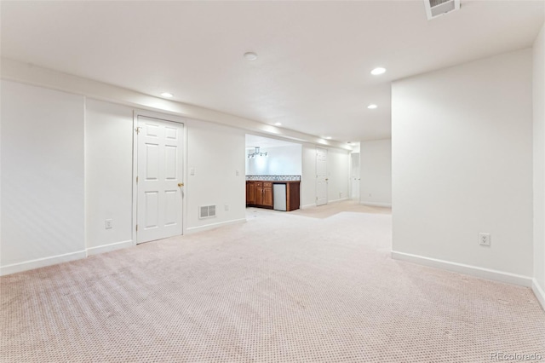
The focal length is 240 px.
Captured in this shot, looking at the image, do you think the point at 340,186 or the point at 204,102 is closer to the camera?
the point at 204,102

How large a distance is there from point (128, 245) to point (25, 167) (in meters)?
1.56

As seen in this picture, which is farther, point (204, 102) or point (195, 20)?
point (204, 102)

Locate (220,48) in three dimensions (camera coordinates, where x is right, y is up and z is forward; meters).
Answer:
(-0.50, 1.27, 2.26)

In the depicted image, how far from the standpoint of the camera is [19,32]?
6.65 ft

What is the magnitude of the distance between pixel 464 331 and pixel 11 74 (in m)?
4.66

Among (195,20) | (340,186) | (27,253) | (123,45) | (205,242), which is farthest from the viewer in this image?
(340,186)

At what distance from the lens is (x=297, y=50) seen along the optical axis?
230 cm

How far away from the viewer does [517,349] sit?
4.64 feet

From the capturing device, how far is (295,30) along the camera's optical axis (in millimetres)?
1965

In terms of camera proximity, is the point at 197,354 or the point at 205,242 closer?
the point at 197,354

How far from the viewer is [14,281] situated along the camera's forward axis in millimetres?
2352

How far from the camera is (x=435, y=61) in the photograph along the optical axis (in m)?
2.47

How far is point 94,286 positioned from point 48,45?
232 centimetres

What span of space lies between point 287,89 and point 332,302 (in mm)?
2723

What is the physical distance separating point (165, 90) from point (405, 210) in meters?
3.59

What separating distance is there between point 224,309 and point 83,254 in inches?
93.7

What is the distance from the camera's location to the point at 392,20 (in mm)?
1849

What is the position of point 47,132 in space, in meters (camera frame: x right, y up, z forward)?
(-2.65, 0.58, 2.78)

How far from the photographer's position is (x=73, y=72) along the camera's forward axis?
2787mm

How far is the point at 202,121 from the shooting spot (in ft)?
14.7

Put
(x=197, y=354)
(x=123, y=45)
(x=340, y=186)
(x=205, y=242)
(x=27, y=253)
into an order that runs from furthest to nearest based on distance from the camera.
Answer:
(x=340, y=186) > (x=205, y=242) > (x=27, y=253) > (x=123, y=45) > (x=197, y=354)

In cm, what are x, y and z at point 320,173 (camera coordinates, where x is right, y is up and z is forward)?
(170, 29, 834)
